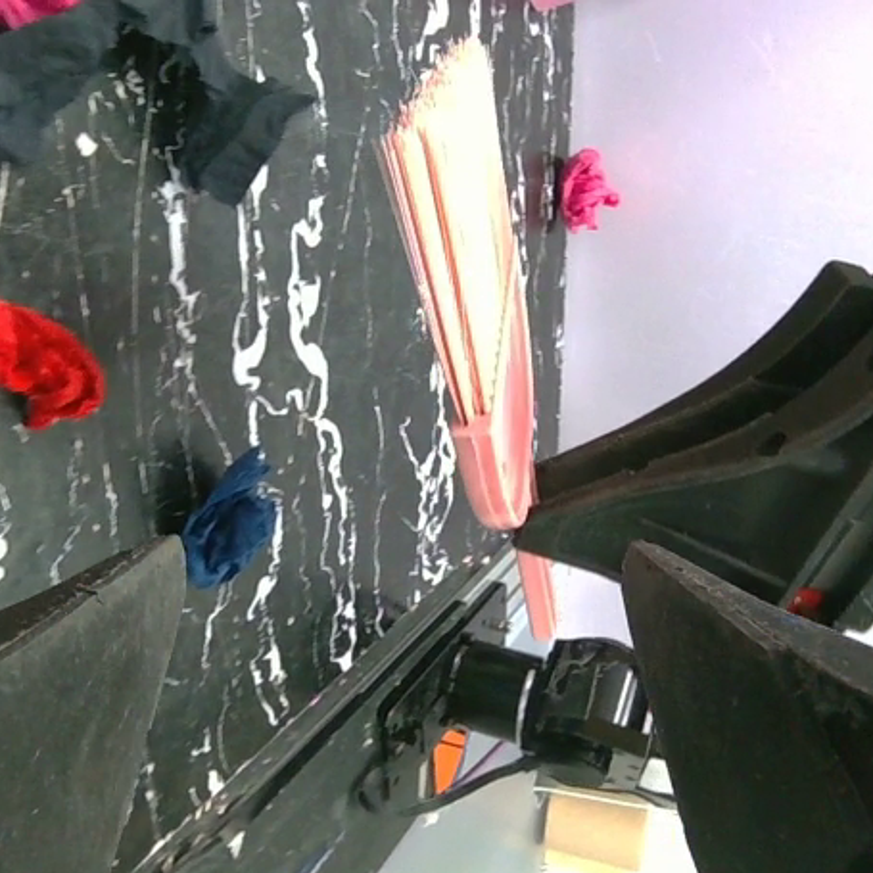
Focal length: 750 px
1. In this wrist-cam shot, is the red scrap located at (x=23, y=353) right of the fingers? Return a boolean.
false
